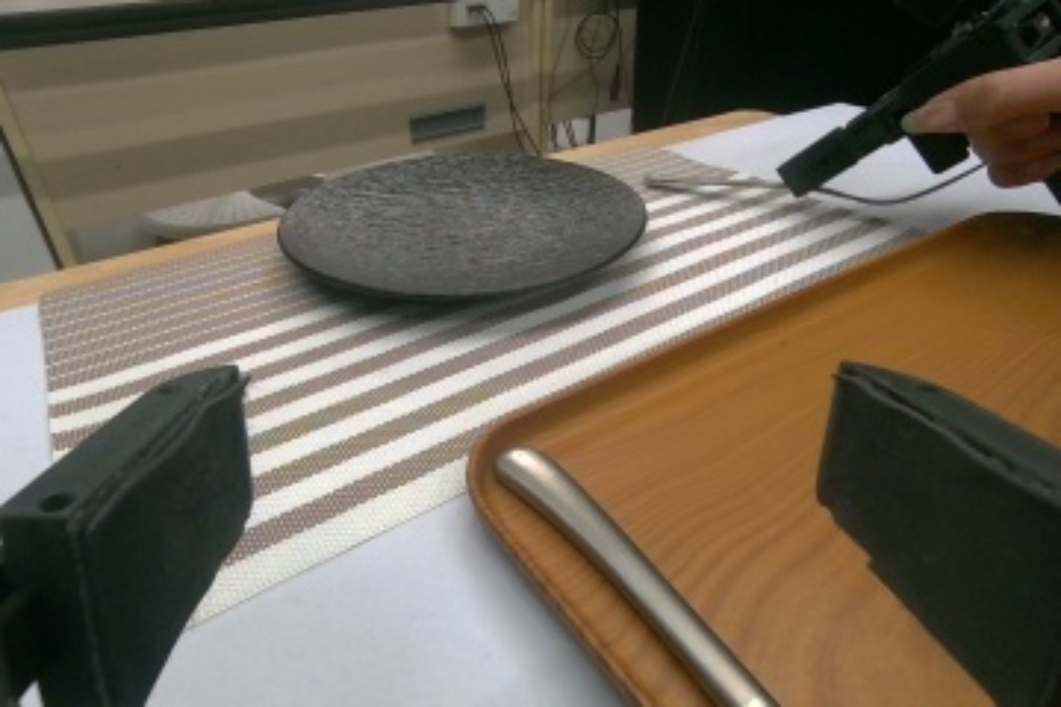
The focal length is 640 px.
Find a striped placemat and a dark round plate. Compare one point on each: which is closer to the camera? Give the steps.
Striped placemat: at (387, 378), depth: about 27.0 cm
Dark round plate: at (443, 228), depth: about 38.3 cm
Depths: 27.0 < 38.3
Closer: striped placemat
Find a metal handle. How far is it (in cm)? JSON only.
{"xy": [529, 472], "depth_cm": 20.9}
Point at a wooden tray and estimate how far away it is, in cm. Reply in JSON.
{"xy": [685, 437], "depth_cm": 22.8}
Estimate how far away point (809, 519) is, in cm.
19.4
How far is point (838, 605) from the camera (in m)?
0.169
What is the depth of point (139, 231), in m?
1.324
